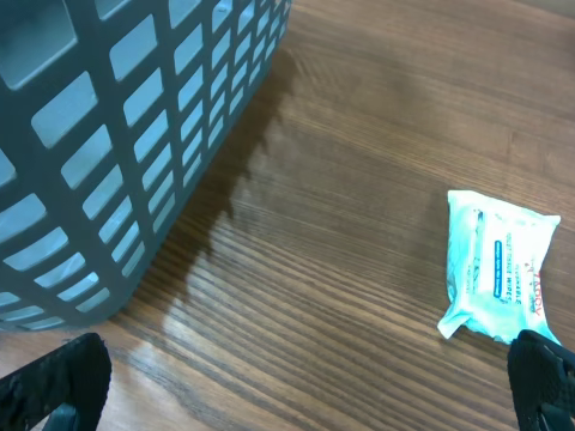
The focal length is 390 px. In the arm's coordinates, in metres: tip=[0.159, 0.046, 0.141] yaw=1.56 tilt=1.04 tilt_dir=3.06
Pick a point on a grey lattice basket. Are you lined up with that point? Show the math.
Grey lattice basket: pixel (90, 91)
Where the gripper would land if lowered vertically: (275, 420)
Offset right in the image ≈ -0.073 m
Offset up in the image ≈ 0.079 m
Image right, in the arm's axes = (cos(yaw), sin(yaw)) = (cos(1.56), sin(1.56)) = (0.011, 1.000)
Image up, in the arm's axes = (-sin(yaw), cos(yaw)) = (-1.000, 0.011)
Move = offset right × image right + offset up × image up = -0.073 × (0.011, 1.000) + 0.079 × (-1.000, 0.011) = (-0.080, -0.072) m
New position = tip + move = (0.159, 0.046) + (-0.080, -0.072) = (0.079, -0.026) m
Length of the move = √((-0.080)² + (-0.072)²) = 0.108 m
Lined up (within 0.02 m)? 0.108 ≥ 0.02, so no
